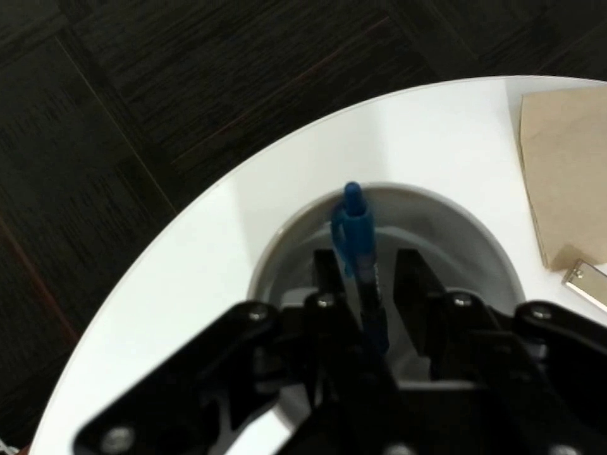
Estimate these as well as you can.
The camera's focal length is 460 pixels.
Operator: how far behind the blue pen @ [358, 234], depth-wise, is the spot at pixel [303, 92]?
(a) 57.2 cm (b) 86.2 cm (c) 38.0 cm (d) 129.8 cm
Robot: (b)
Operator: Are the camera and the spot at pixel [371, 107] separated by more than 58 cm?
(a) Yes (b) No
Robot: (b)
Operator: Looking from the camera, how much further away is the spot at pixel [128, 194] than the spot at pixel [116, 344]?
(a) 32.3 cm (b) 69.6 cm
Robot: (b)
